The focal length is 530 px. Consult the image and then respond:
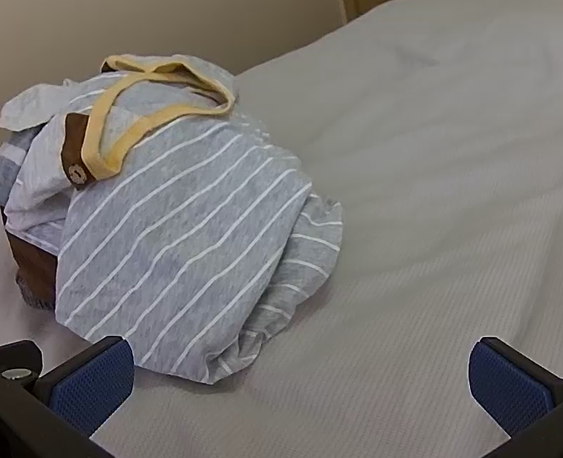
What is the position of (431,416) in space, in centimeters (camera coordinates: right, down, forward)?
(7.7, 9.6, 25.7)

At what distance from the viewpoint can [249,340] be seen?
0.317m

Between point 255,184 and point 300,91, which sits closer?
point 255,184

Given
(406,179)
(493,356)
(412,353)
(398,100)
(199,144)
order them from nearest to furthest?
(493,356)
(412,353)
(199,144)
(406,179)
(398,100)

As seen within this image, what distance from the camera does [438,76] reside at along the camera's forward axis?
643mm

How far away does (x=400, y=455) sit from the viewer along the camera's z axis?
9.46 inches

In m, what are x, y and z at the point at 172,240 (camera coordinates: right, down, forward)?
(-0.066, 0.007, 0.324)

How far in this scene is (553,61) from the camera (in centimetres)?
62.2

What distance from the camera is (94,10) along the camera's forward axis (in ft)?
4.507

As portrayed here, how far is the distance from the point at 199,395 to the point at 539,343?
0.652 feet

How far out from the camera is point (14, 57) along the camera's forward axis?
48.46 inches

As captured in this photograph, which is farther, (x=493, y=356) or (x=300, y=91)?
(x=300, y=91)

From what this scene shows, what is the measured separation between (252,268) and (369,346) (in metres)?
0.084

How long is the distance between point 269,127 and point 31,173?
35.5 centimetres

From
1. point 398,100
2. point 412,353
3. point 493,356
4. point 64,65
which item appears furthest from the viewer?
point 64,65

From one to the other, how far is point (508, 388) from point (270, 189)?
25.8cm

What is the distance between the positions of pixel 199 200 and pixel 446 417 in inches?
7.91

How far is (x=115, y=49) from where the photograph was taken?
57.50 inches

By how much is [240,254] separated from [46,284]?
0.505 feet

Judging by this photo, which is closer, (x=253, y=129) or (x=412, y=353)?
(x=412, y=353)

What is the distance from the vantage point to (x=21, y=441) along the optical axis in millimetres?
67

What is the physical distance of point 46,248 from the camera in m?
0.366

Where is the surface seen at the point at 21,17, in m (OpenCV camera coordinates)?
(-0.684, -0.553, 1.212)
